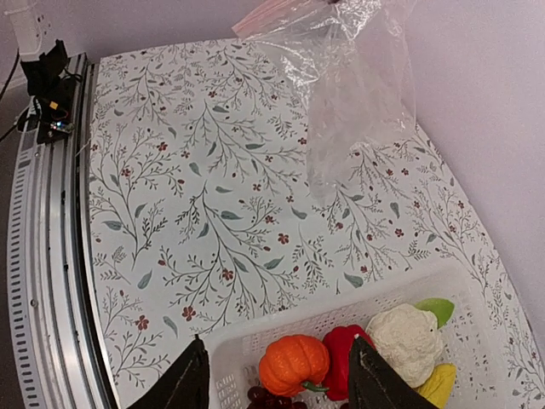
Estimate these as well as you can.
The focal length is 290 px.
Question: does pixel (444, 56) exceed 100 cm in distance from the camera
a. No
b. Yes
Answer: a

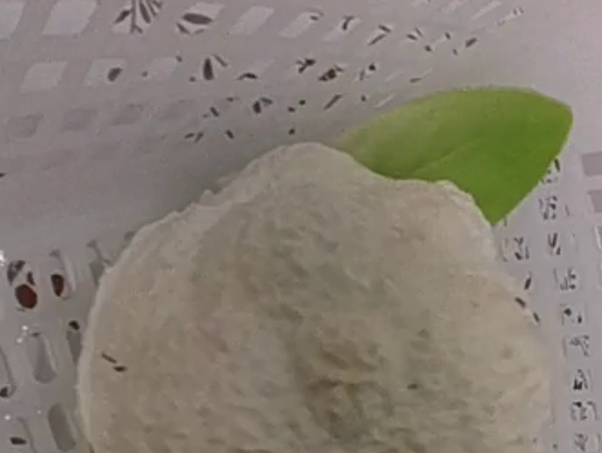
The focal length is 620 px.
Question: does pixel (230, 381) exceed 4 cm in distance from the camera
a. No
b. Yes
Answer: b

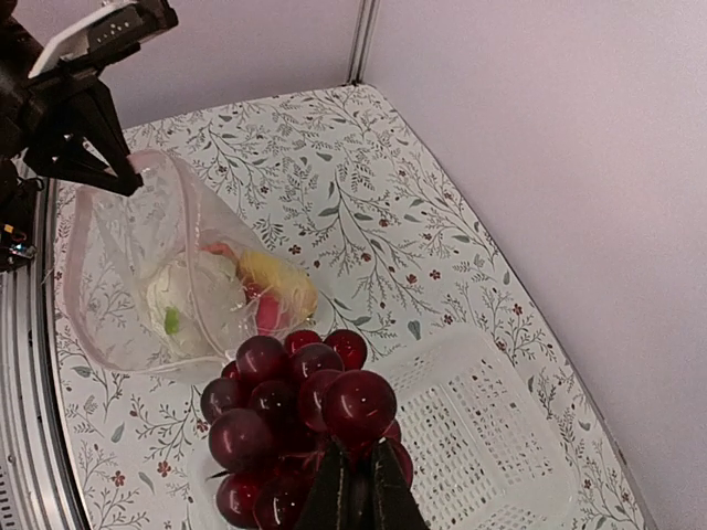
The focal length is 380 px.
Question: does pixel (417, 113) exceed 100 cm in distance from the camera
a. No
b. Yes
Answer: a

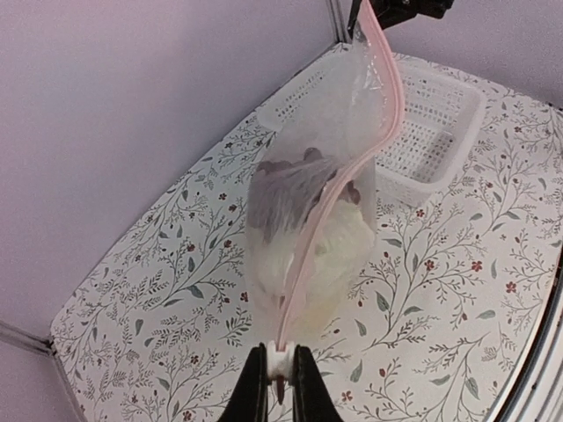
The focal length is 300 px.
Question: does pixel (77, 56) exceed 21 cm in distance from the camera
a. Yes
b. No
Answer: a

